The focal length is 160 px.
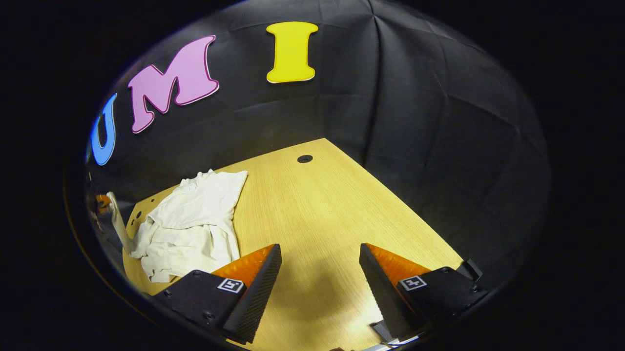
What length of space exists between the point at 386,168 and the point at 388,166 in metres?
0.013

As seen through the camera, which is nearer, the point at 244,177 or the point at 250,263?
the point at 250,263

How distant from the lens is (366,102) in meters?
0.536

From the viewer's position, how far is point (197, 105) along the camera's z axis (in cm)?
34.3

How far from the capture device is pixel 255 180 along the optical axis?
46.0 cm

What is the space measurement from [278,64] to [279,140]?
33.8cm

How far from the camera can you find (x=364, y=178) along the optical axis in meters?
0.396

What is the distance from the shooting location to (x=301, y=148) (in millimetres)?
605

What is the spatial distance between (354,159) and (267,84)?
52.3 cm

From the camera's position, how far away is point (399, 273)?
76 millimetres

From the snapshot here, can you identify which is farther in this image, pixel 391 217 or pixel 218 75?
pixel 218 75

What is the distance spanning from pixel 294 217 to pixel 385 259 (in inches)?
9.47

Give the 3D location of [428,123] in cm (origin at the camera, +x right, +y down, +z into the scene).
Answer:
(40.8, -22.6, 41.2)

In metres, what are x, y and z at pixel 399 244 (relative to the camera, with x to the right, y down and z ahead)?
(0.152, 0.130, 0.225)

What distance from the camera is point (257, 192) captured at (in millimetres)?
410

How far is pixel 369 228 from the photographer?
0.268 meters

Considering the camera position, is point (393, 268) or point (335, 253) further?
point (335, 253)
